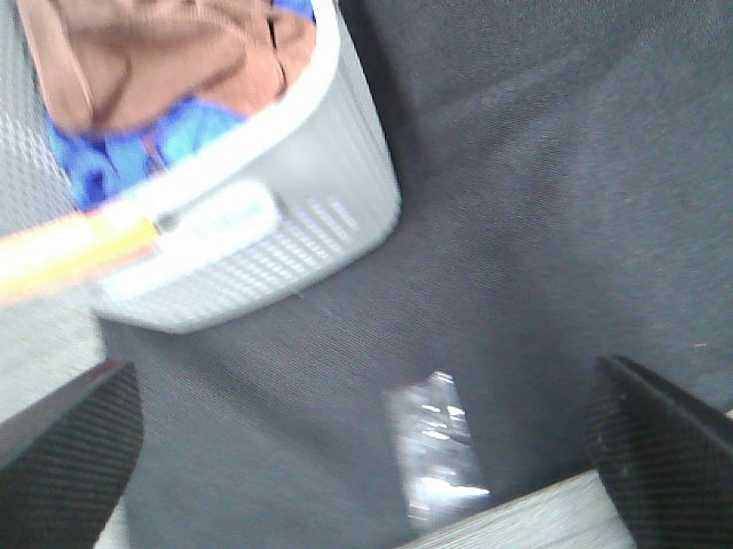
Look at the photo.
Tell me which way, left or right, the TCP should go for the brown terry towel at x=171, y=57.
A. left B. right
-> A
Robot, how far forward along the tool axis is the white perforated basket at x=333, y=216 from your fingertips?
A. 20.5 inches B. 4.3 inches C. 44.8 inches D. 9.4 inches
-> D
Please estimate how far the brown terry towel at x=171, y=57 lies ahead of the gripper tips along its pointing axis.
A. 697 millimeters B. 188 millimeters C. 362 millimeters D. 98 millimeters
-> C
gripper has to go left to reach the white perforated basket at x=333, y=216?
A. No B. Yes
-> B
